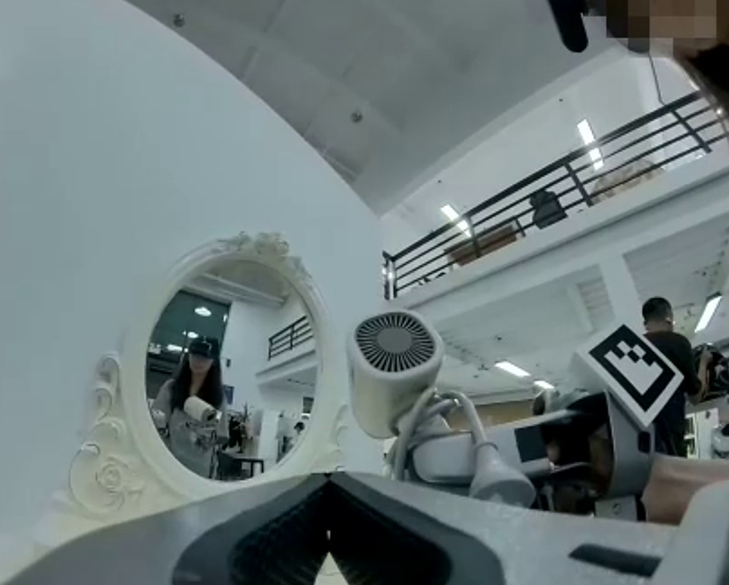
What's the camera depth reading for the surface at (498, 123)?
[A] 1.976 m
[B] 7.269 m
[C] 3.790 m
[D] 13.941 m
C
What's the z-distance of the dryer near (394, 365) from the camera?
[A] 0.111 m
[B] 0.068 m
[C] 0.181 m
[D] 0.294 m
C
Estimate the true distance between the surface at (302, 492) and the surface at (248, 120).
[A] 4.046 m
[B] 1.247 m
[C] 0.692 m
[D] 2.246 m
B
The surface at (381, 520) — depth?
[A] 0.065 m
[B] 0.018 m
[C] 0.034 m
A
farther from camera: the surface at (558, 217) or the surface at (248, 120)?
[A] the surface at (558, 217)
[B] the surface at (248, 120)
A
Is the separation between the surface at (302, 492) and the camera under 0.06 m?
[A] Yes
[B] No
B
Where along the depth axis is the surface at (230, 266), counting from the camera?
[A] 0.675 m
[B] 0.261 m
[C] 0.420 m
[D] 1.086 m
A
